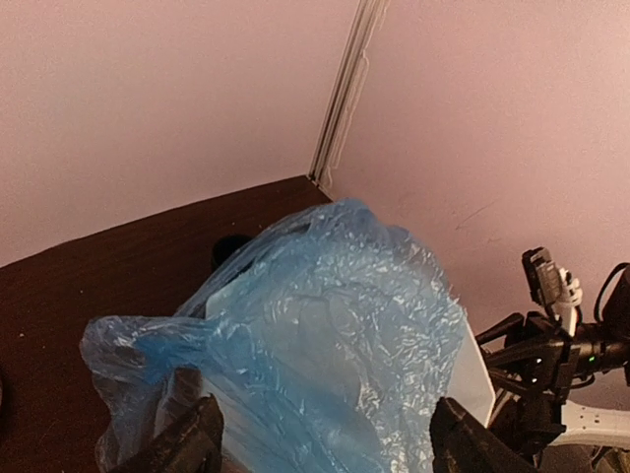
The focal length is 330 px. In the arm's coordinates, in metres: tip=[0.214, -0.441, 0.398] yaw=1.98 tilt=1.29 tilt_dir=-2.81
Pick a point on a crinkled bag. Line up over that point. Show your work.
Crinkled bag: at (335, 305)
Going straight down, the gripper lands at: (280, 468)
Offset right in the picture ~ 0.025 m
Offset up in the picture ~ 0.106 m
Picture right, in the arm's axes = (cos(yaw), sin(yaw)) = (cos(1.98), sin(1.98)) = (-0.398, 0.917)
Picture up, in the arm's axes = (-sin(yaw), cos(yaw)) = (-0.917, -0.398)
Move = offset right * picture right + offset up * picture up = 0.025 * (-0.398, 0.917) + 0.106 * (-0.917, -0.398) = (-0.107, -0.019) m
Target = tip + move = (0.214, -0.441) + (-0.107, -0.019) = (0.107, -0.460) m
Length of the move = sqrt((-0.107)**2 + (-0.019)**2) = 0.109 m
Lined up before the move (within 0.02 m)? 0.109 >= 0.02, so no
